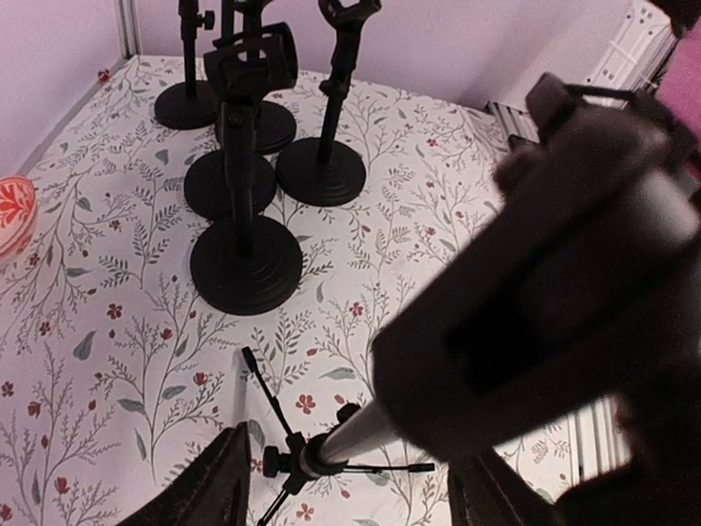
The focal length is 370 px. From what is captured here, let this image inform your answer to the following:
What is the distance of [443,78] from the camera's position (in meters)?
0.64

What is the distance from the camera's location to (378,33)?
22.86 inches

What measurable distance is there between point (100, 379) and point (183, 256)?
0.485 ft

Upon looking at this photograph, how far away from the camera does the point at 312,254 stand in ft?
1.27

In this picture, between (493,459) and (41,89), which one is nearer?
(493,459)

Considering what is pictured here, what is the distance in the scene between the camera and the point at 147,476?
236mm

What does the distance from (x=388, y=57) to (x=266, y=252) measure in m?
0.47

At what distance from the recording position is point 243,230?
1.030 ft

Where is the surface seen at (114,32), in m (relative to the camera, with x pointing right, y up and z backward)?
(-0.443, 0.429, -0.525)

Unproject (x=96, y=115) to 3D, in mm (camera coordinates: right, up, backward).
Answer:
(-381, 217, -453)

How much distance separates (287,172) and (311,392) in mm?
250

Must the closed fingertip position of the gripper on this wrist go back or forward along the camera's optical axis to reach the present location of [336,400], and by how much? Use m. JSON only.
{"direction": "forward", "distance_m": 0.213}

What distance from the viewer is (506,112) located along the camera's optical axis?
0.66 metres

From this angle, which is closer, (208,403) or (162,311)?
(208,403)

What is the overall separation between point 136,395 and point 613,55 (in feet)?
2.14

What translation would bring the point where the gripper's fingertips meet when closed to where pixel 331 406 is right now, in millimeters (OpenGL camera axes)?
(-14, -74, -208)

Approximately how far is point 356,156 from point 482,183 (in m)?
0.19

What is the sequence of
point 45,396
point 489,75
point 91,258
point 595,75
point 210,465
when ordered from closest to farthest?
point 210,465, point 45,396, point 91,258, point 595,75, point 489,75

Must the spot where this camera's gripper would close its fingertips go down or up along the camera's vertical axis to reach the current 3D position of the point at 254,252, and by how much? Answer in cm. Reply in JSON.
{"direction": "up", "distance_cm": 5.7}

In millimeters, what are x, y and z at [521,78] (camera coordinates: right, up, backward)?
(342, 352, -620)

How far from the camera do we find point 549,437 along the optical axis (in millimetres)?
313

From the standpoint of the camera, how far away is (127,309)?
312mm

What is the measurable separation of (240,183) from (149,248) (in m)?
0.16

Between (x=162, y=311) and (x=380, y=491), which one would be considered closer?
(x=380, y=491)

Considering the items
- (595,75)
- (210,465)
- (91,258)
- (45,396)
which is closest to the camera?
(210,465)

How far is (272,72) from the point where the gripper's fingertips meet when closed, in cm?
18.0

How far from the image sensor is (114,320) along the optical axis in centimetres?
30.2
